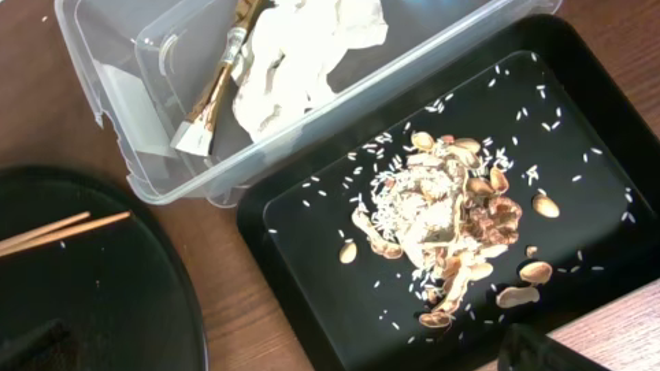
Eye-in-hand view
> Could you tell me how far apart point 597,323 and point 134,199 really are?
Estimated: 38.1 centimeters.
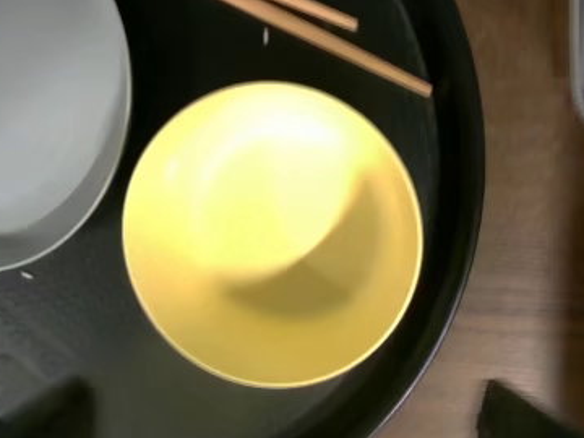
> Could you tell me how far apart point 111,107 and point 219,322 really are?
Estimated: 11.6 centimeters.
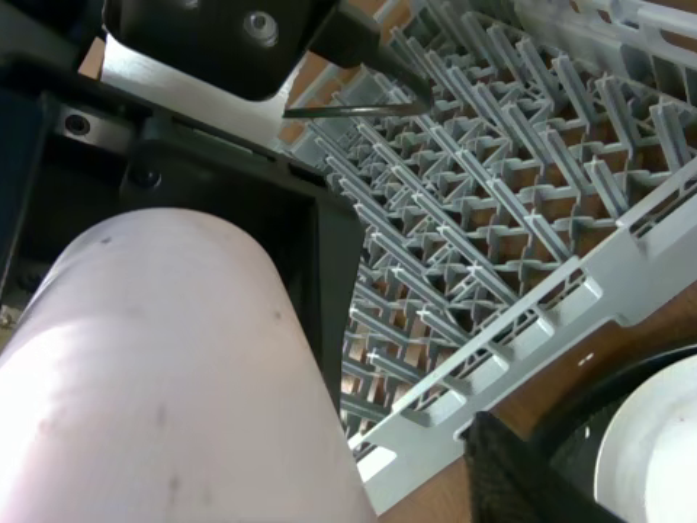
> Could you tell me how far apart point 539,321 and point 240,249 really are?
Estimated: 26.0 centimeters.
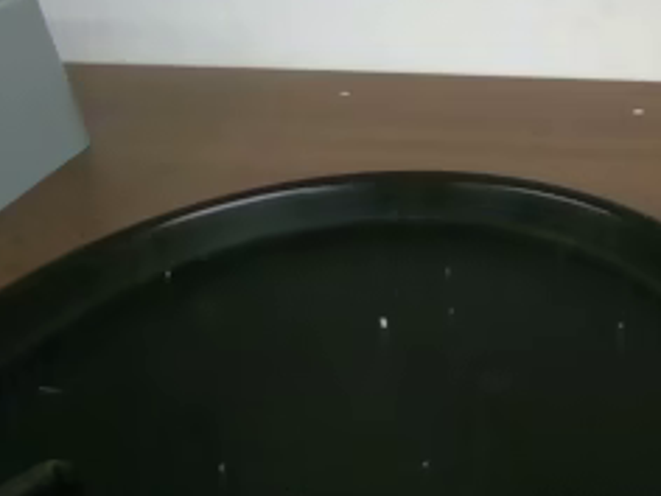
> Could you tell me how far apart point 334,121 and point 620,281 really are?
Estimated: 25.7 centimeters.
